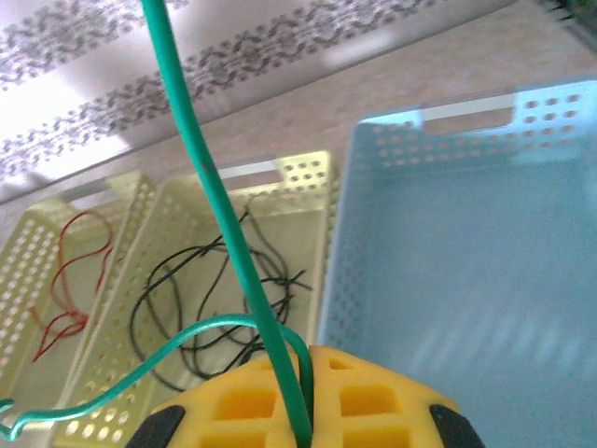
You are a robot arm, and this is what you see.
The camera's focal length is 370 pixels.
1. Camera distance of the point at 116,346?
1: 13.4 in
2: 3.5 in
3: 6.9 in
1
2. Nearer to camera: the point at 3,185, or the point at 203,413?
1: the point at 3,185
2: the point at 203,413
2
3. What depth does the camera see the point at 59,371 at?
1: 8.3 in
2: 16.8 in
2
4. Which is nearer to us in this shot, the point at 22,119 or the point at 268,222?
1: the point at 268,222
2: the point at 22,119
1
